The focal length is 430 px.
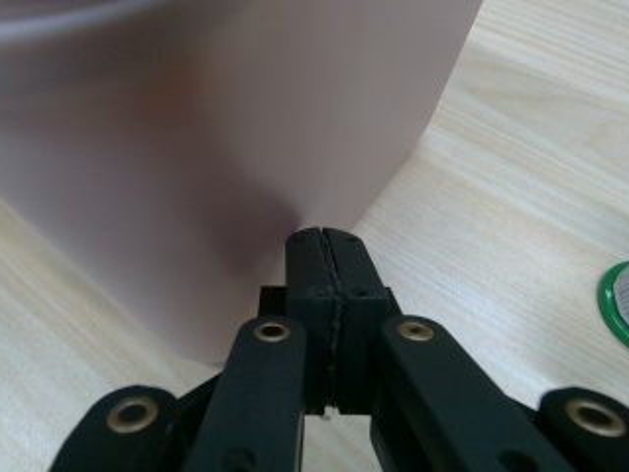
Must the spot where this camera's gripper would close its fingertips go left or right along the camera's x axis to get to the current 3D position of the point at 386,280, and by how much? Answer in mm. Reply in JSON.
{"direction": "right", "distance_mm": 26}

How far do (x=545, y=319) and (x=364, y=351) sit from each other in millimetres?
107

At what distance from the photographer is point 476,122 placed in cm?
20.3

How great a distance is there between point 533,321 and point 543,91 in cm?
12.2

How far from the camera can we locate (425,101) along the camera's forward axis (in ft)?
0.545

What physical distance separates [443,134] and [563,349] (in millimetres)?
100

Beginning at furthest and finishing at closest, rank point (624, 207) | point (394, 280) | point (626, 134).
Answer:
point (626, 134) → point (624, 207) → point (394, 280)

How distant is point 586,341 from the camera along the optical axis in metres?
0.155

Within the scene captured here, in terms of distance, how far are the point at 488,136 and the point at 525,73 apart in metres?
0.051

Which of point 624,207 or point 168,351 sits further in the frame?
point 624,207

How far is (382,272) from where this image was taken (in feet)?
0.531

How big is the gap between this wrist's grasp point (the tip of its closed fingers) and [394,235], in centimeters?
6.5

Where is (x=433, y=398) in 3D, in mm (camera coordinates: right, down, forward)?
(15, 21, 57)

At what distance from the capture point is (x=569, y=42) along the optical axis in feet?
0.778

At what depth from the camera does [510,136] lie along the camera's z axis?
0.200 meters

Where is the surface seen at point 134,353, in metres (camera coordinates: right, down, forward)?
(-0.059, 0.039, 0.137)

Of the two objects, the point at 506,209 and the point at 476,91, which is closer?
the point at 506,209

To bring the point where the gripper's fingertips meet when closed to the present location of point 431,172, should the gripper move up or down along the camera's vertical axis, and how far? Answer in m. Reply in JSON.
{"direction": "up", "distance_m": 0.034}

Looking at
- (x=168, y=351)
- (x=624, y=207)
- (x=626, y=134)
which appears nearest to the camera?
(x=168, y=351)

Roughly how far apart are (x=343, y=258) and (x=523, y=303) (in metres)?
0.099

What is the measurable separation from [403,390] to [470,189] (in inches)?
5.42

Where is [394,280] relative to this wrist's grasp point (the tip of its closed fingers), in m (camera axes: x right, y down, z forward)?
(0.029, 0.010, 0.048)

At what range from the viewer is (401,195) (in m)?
0.179

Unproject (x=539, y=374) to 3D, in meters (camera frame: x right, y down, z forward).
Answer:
(0.075, 0.046, 0.148)

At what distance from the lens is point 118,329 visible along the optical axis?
0.141 m

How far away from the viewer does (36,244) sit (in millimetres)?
155

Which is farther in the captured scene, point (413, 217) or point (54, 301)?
point (413, 217)
